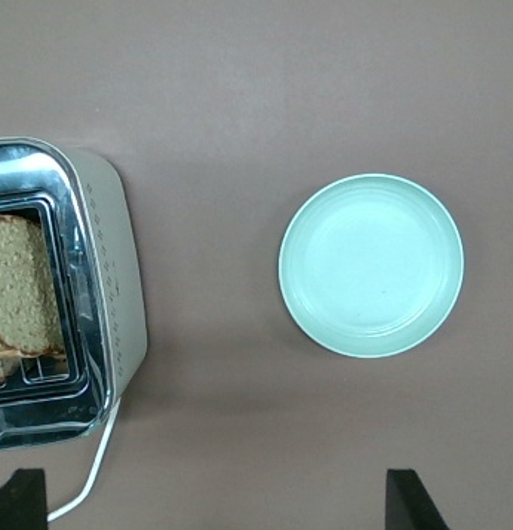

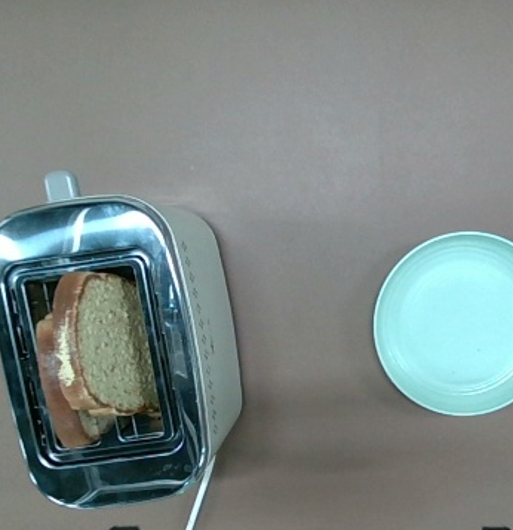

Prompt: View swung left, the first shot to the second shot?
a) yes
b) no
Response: a

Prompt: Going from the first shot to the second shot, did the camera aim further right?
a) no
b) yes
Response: a

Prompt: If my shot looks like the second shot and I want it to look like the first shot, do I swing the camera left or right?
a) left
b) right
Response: b

